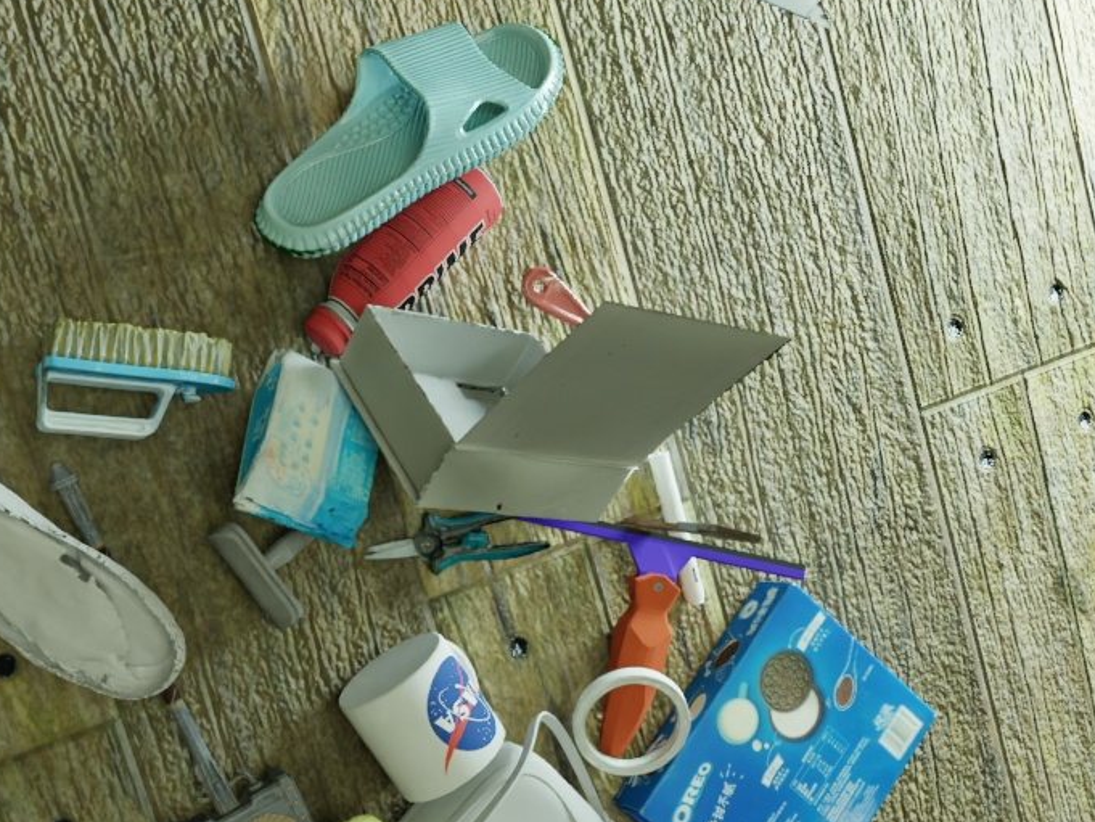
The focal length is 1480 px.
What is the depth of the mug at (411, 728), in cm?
111.2
